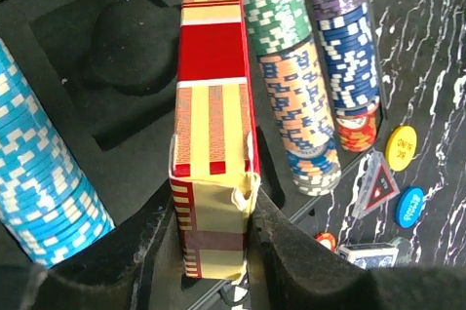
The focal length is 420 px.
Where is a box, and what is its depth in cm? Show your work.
Pixel: (214, 159)
Edges: (174, 125), (254, 125)
Apparent size = 254 − 174 = 80 px
True size ≈ 2.0 cm
Depth = focal length × true size / apparent size = 420 × 2.0 / 80 = 10.5 cm
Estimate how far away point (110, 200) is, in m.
0.209
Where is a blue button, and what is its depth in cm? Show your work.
Pixel: (409, 206)
Edges: (402, 227), (417, 187)
Apparent size = √((417 − 402)² + (227 − 187)²) = 43 px
True size ≈ 5.1 cm
Depth = focal length × true size / apparent size = 420 × 5.1 / 43 = 49.8 cm
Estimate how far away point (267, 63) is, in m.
0.241
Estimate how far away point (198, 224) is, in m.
0.110
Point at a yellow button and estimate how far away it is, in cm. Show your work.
Pixel: (402, 145)
Edges: (393, 170), (408, 125)
Apparent size = √((408 − 393)² + (170 − 125)²) = 47 px
True size ≈ 5.0 cm
Depth = focal length × true size / apparent size = 420 × 5.0 / 47 = 44.7 cm
